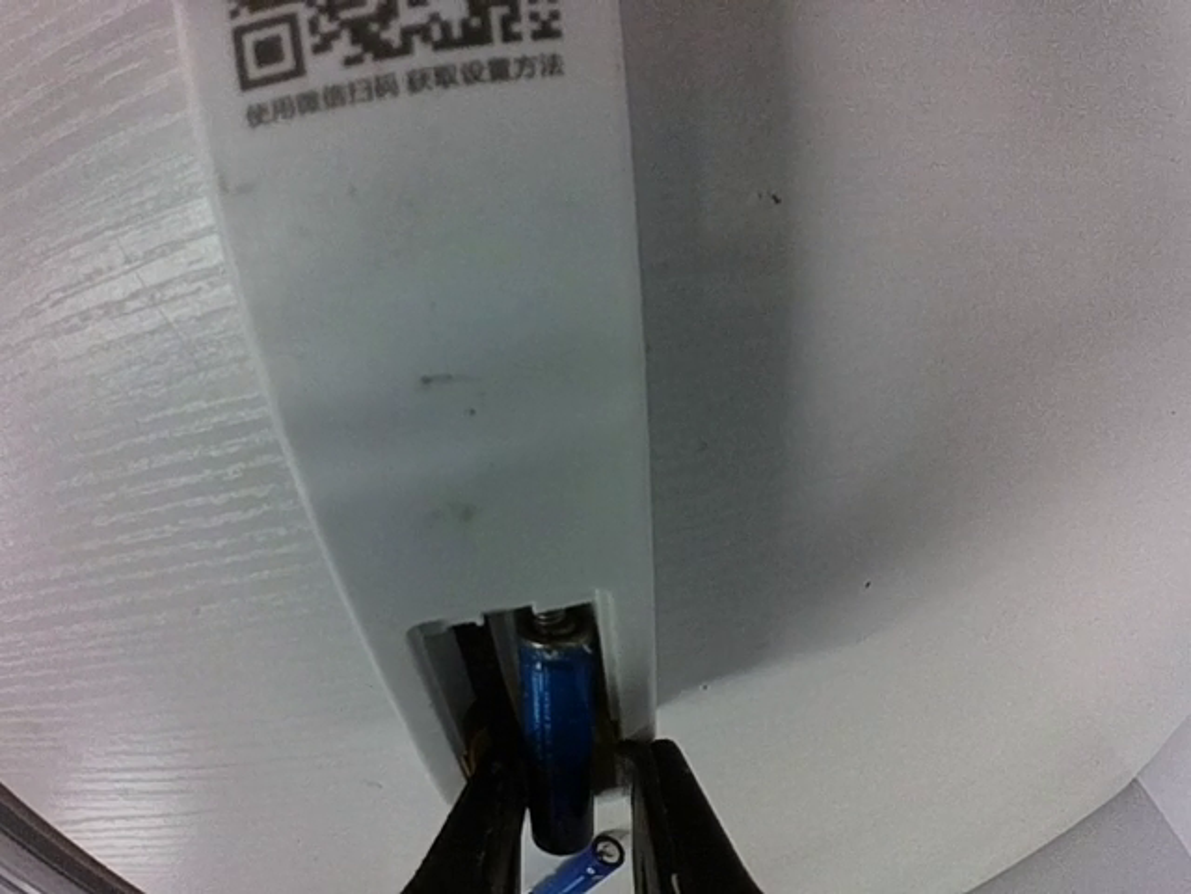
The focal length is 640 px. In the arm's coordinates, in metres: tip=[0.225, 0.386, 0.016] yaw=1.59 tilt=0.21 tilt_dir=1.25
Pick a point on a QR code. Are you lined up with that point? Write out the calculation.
QR code: at (280, 36)
Spot straight below the gripper: (578, 774)
Gap right in the image ≈ -0.021 m
Gap up in the image ≈ 0.099 m
Image right, in the arm's axes = (cos(yaw), sin(yaw)) = (cos(1.59), sin(1.59)) = (-0.019, 1.000)
Image up, in the arm's axes = (-sin(yaw), cos(yaw)) = (-1.000, -0.019)
Move = gap right * image right + gap up * image up = -0.021 * (-0.019, 1.000) + 0.099 * (-1.000, -0.019) = (-0.099, -0.023) m
Target = tip + move = (0.225, 0.386) + (-0.099, -0.023) = (0.126, 0.363) m
Distance to move = sqrt((-0.099)^2 + (-0.023)^2) = 0.102 m
Lined up (within 0.02 m)? 0.102 >= 0.02, so no
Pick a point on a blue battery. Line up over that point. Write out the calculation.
Blue battery: at (588, 866)
Spot straight below the gripper: (578, 774)
Gap right in the image ≈ 0.005 m
Gap up in the image ≈ -0.080 m
Image right, in the arm's axes = (cos(yaw), sin(yaw)) = (cos(1.59), sin(1.59)) = (-0.019, 1.000)
Image up, in the arm's axes = (-sin(yaw), cos(yaw)) = (-1.000, -0.019)
Move = gap right * image right + gap up * image up = 0.005 * (-0.019, 1.000) + (-0.080) * (-1.000, -0.019) = (0.080, 0.007) m
Target = tip + move = (0.225, 0.386) + (0.080, 0.007) = (0.305, 0.393) m
Distance to move = sqrt(0.080^2 + 0.007^2) = 0.080 m
Lined up already (within 0.02 m)? 0.080 >= 0.02, so no
